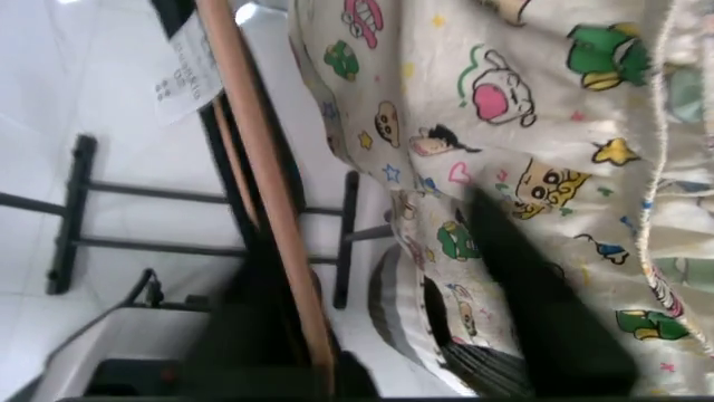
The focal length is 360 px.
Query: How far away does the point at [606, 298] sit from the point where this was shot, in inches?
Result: 9.6 in
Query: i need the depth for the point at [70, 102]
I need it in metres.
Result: 1.006 m
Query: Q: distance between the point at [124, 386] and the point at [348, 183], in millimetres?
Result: 745 mm
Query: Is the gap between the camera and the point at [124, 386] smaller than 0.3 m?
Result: no
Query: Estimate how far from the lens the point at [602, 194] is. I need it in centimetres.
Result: 20.6 cm
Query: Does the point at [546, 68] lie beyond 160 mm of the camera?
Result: yes
